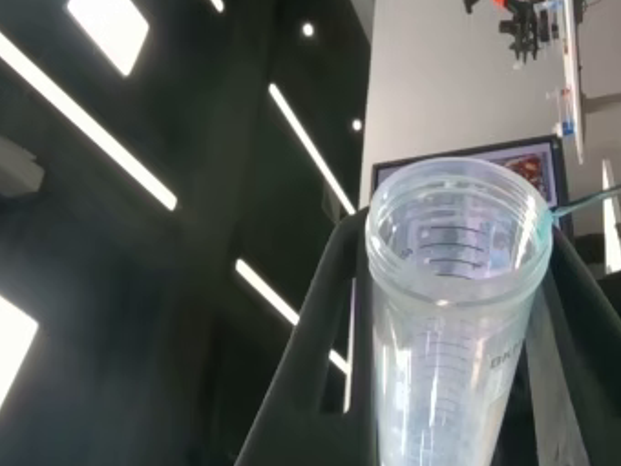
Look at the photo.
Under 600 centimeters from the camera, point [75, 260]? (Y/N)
Y

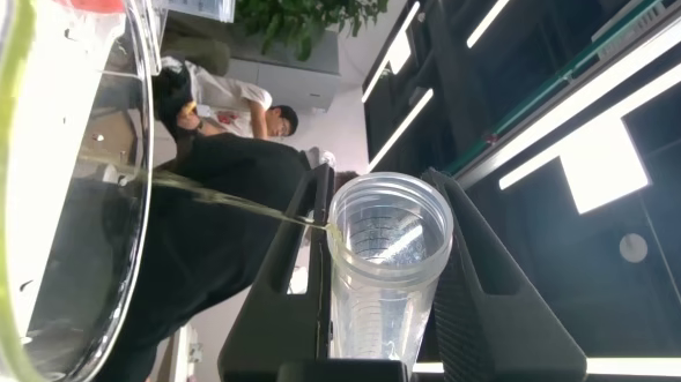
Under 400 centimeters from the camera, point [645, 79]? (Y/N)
Y

